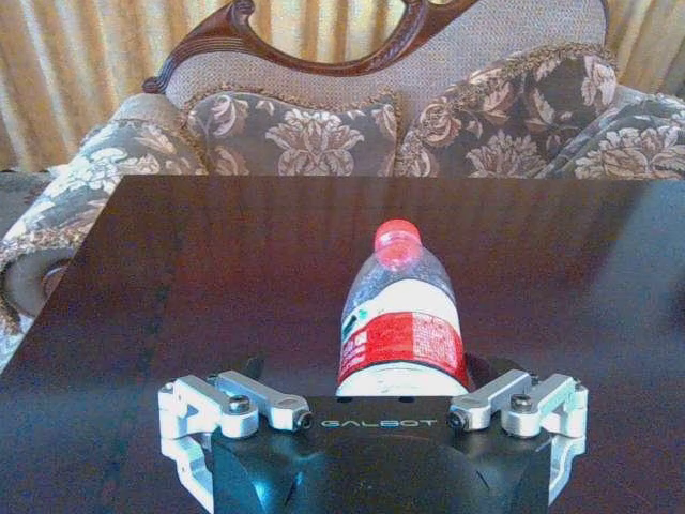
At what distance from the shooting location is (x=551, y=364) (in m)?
0.268

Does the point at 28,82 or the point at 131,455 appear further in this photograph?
the point at 28,82

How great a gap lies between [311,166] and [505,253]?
3.447 ft

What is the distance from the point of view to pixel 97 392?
0.750ft

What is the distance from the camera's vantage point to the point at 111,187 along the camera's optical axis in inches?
33.32

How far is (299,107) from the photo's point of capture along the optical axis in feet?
4.436

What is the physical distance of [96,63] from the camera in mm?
1838

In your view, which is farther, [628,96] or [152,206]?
[628,96]

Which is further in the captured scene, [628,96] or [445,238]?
[628,96]

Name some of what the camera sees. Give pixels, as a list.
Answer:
- bottle (398,315)

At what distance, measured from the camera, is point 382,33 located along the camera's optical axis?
190.3cm

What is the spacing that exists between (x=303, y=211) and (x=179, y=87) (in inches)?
48.04

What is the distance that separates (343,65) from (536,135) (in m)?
0.720

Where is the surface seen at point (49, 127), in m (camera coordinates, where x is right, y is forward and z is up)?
(-1.355, 1.914, 0.616)

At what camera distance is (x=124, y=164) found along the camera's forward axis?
95.4cm

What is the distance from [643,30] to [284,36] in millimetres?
1859

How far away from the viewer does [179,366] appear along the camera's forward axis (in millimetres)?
247

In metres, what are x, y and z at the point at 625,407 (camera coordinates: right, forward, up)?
(0.165, 0.246, -0.086)
